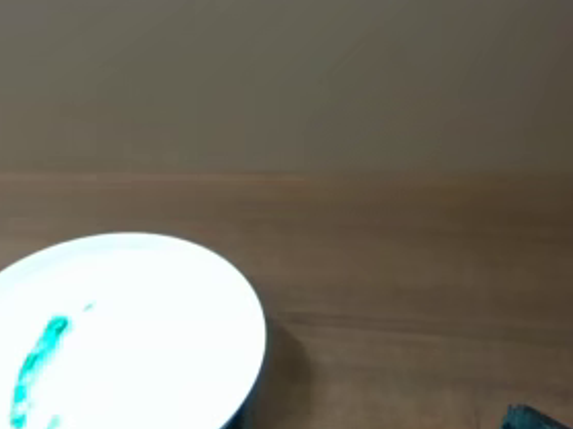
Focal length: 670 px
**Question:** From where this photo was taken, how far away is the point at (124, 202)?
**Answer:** about 58.5 cm

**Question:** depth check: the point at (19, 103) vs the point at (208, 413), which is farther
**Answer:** the point at (19, 103)

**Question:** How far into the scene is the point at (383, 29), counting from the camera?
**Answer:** about 57.3 cm

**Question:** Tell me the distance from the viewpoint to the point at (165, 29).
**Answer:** about 57.5 cm

